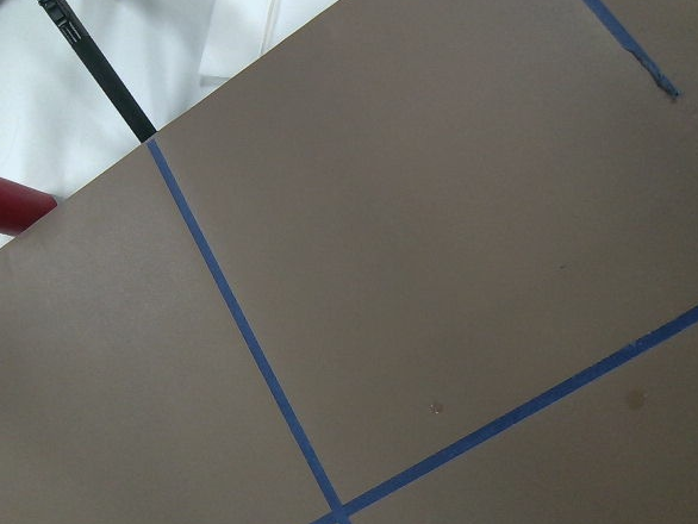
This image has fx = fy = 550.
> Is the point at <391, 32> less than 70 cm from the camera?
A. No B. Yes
B
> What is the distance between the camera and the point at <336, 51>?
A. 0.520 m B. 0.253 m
A
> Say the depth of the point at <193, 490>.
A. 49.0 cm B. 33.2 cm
A
